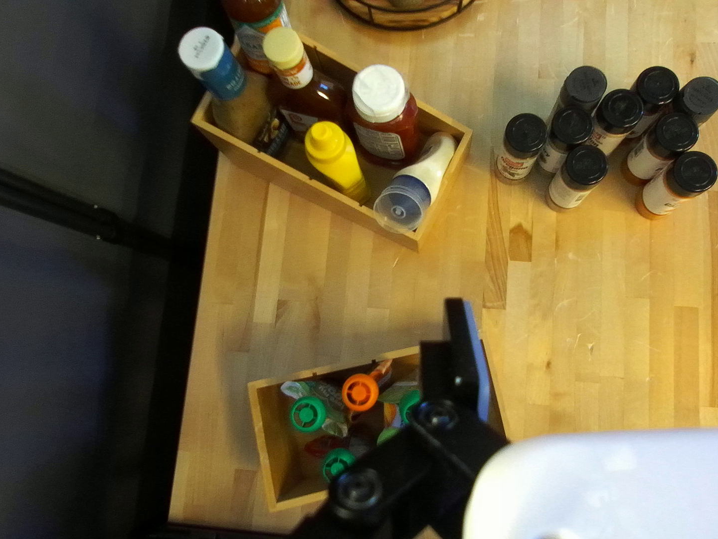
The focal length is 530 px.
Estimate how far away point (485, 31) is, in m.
0.690
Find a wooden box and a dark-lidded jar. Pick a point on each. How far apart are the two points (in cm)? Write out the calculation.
Wooden box: at (288, 171), depth ~ 57.2 cm
Dark-lidded jar: at (670, 139), depth ~ 54.4 cm
Difference across the image ~ 40.2 cm
Depth difference = 57.2 - 54.4 = 2.8 cm
Distance = sqrt(difference across the image**2 + depth difference**2) = sqrt(40.2**2 + 2.8**2) = 40.3 cm
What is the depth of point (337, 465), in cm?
46.7
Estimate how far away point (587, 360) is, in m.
0.618
